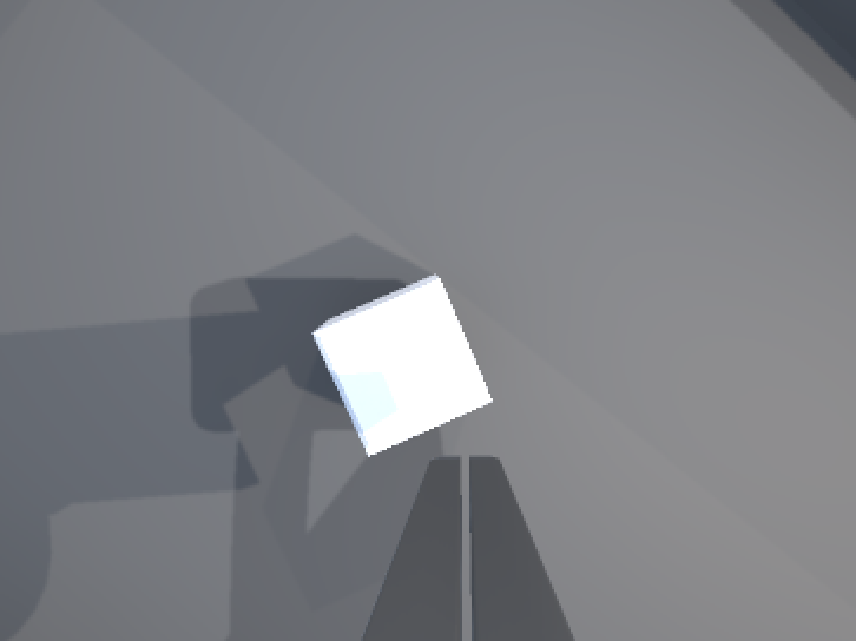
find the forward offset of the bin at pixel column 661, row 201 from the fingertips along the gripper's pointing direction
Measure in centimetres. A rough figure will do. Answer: The bin at pixel column 661, row 201: 6 centimetres.
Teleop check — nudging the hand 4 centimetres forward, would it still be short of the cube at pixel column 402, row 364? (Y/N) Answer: N
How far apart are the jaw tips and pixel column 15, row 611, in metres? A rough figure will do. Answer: approx 0.11 metres
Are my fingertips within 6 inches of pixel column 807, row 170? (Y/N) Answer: Y
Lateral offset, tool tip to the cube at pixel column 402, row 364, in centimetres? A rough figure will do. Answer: It comes to 1 centimetre left.
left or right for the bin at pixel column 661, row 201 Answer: That's right.
